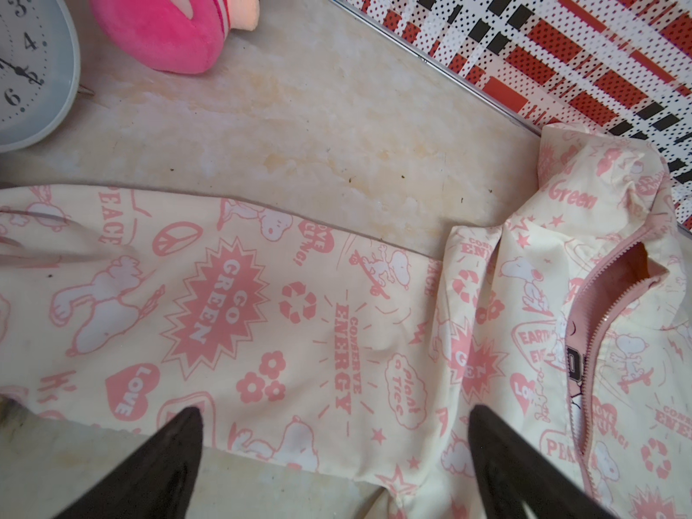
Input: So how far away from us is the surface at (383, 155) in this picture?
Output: 29.7 centimeters.
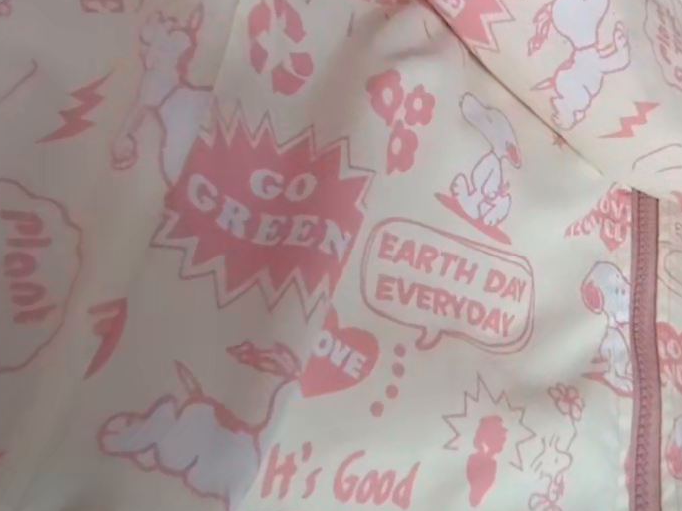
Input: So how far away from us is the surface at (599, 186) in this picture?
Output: 27.5 centimeters.
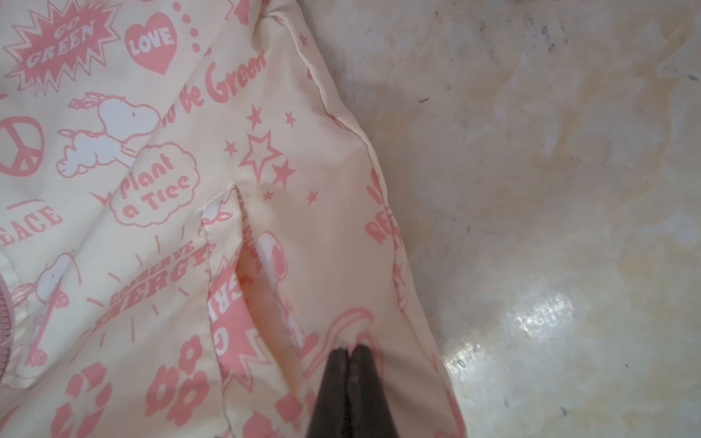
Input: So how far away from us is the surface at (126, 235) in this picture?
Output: 17.6 centimeters.
